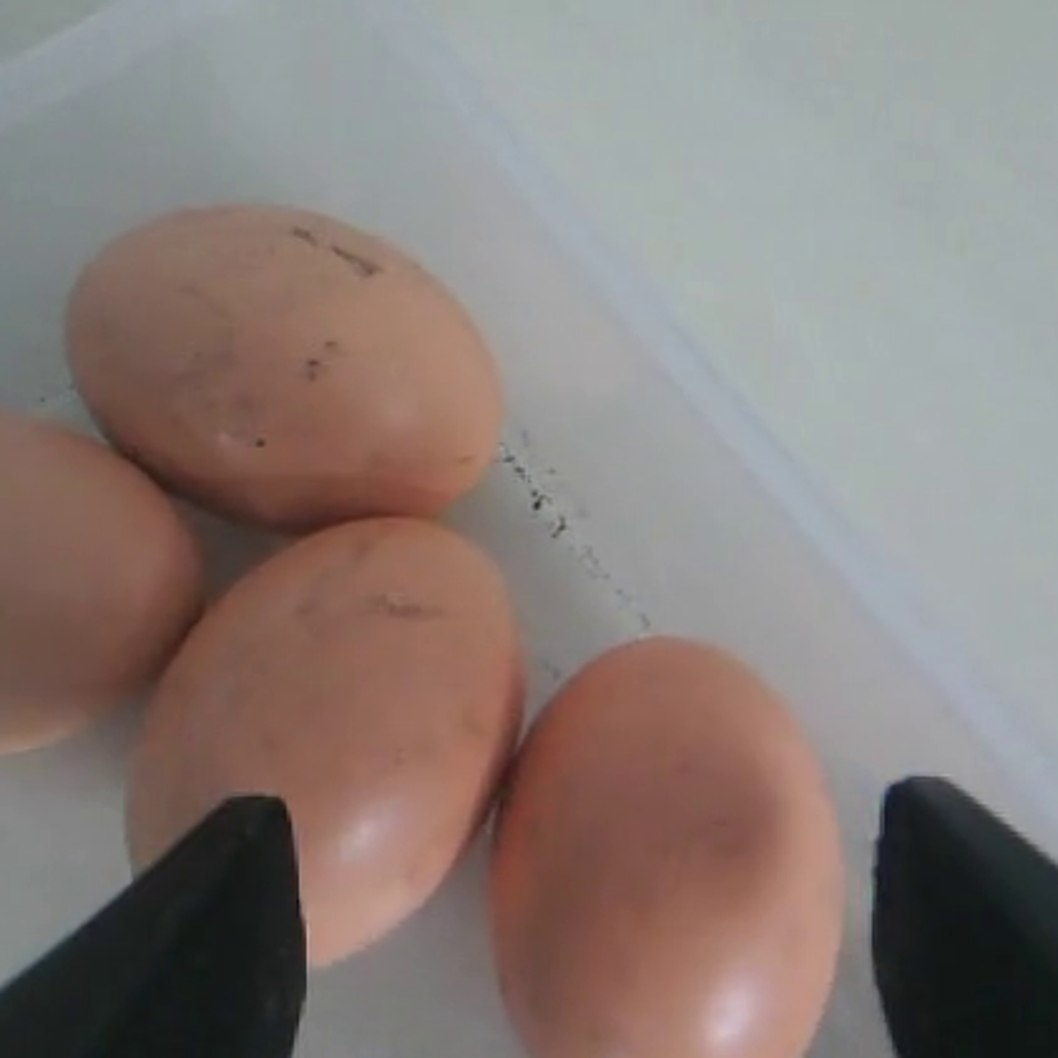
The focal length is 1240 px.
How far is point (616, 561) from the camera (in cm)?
20.1
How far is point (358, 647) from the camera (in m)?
0.141
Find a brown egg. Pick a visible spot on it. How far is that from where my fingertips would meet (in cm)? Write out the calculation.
Where the fingertips would meet: at (586, 882), depth ≈ 12.0 cm
Brown egg: at (664, 883), depth ≈ 13.7 cm
Ahead = object depth − fingertip depth = 13.7 − 12.0 = 1.7 cm
Right of the fingertips ≈ 0.9 cm
Down from the fingertips ≈ 0.5 cm
Straight-line distance = √(ahead² + right² + down²) = √(1.7² + 0.9² + 0.5²) = 2.0 cm
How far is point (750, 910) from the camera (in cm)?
13.7
